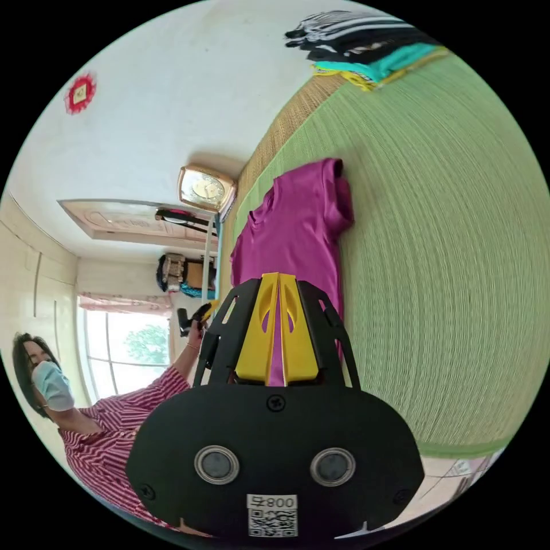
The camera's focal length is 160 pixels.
Question: Where along the depth axis is pixel (263,362), counting from the camera?
A. 64 mm
B. 16 mm
C. 40 mm
D. 25 mm
Answer: A

Question: Depth comparison between pixel (337,235) and pixel (164,267): which is farther?
A. pixel (164,267)
B. pixel (337,235)
Answer: A

Question: depth of pixel (393,238)
A. 176 mm
B. 115 mm
Answer: A

Question: Which is nearest the camera out of pixel (396,287) and pixel (167,325)?
A. pixel (396,287)
B. pixel (167,325)
Answer: A

Question: how about pixel (258,238), is it farther than 300 mm from the camera
A. Yes
B. No
Answer: A

Question: Estimate the real-world distance between pixel (396,287) and pixel (164,267).
A. 1173 mm
B. 587 mm
C. 2342 mm
Answer: C

Question: Estimate how far pixel (337,235) lies from pixel (167,325) in the physical scene.
A. 12994 mm
B. 8059 mm
C. 3100 mm
D. 4998 mm
Answer: C

